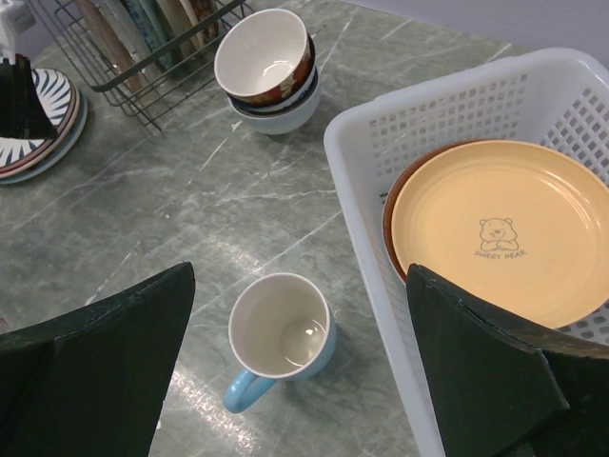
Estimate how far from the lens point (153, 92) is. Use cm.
Close to 60.0 cm.

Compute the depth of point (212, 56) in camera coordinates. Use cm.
That's 61.4 cm.

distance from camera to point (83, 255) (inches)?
The camera is 19.2 in from point (83, 255).

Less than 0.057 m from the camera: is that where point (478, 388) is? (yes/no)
No.

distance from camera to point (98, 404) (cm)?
Looks like 8.4 cm.

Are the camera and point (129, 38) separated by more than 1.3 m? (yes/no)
No.

